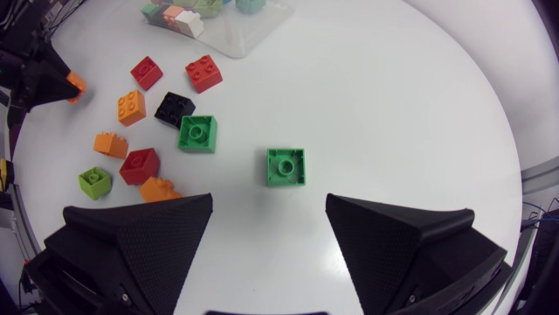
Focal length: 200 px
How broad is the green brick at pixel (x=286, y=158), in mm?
32 mm
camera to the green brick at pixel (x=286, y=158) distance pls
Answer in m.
0.169 m
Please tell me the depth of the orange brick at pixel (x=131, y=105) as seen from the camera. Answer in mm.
181 mm
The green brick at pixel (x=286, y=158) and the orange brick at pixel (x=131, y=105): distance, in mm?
181 mm
